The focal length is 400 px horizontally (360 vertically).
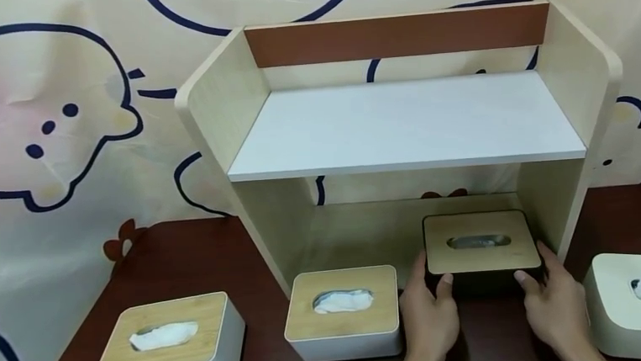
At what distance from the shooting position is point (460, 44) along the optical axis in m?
0.48

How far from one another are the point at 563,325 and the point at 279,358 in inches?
14.66

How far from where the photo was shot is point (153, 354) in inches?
21.34

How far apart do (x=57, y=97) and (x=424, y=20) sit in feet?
1.67

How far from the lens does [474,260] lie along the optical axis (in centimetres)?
54.0

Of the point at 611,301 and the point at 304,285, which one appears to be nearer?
the point at 611,301

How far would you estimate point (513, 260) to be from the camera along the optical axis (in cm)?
52.0

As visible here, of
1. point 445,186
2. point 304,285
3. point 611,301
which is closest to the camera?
point 611,301

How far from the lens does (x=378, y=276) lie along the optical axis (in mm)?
547

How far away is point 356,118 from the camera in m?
0.52

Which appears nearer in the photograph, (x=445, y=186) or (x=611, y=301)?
(x=611, y=301)

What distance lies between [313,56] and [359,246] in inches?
13.45

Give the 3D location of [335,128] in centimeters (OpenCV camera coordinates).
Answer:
(1.8, -7.3, 50.8)

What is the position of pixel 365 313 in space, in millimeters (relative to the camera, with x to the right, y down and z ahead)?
(57, 180, 510)

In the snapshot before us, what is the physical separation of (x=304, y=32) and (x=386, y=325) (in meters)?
0.41

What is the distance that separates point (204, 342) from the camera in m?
0.54

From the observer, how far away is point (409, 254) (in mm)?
620

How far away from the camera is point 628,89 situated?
1.693ft

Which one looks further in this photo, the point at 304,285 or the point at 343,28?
the point at 304,285

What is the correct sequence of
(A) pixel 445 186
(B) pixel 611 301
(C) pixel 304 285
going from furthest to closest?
1. (A) pixel 445 186
2. (C) pixel 304 285
3. (B) pixel 611 301

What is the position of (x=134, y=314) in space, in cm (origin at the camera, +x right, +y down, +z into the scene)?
(-23.2, 18.8, 59.5)

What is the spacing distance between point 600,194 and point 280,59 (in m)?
0.64

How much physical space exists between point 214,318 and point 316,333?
5.33 inches
